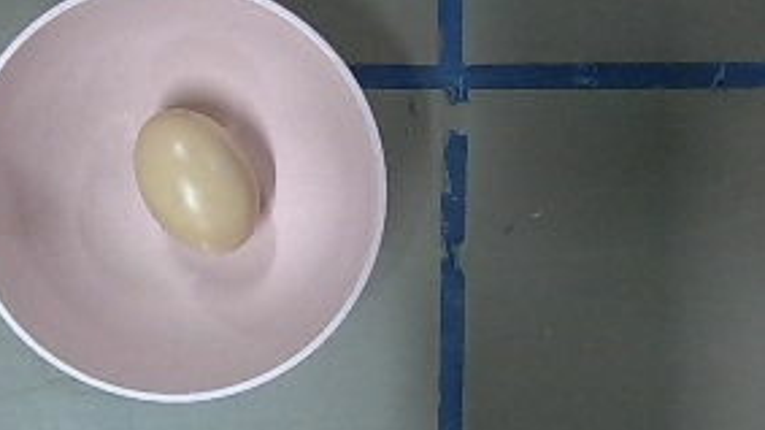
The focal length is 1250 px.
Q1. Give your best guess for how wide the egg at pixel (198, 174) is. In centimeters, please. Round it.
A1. About 6 cm, judging by the image.

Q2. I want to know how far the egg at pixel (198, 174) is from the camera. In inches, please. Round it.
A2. Maybe 18 in.

